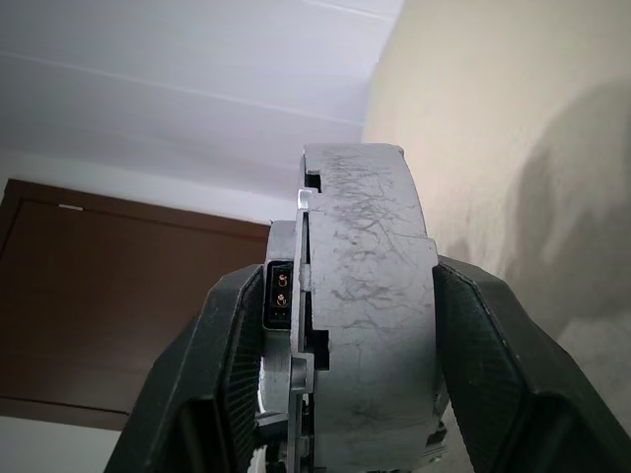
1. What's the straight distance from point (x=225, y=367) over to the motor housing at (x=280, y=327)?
2.6cm.
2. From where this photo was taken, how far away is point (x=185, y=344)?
6.7cm.
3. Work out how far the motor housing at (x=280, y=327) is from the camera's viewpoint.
8.9cm.
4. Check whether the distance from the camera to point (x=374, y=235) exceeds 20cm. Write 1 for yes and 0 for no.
0
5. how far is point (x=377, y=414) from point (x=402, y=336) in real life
1.8cm.
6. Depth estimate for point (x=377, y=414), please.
8.3cm.
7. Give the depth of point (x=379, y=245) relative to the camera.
9.0cm.
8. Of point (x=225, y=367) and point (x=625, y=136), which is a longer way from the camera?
Point (x=625, y=136).
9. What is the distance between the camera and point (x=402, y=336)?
8.2cm.
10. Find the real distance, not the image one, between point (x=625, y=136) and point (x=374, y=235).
10.5cm.
